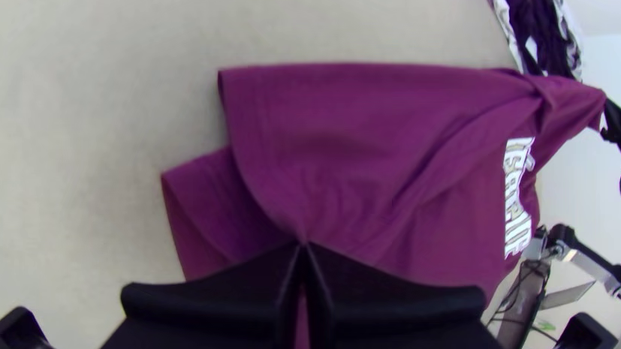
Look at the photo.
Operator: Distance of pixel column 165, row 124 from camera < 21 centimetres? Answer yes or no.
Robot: Yes.
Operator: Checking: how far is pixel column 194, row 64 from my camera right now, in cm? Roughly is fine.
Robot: 12
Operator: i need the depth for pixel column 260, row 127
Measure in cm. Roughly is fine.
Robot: 13
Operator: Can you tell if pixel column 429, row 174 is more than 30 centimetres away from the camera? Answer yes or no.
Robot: No.
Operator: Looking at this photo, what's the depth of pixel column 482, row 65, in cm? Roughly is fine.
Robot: 30
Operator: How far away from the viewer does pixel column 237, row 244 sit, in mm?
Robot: 127
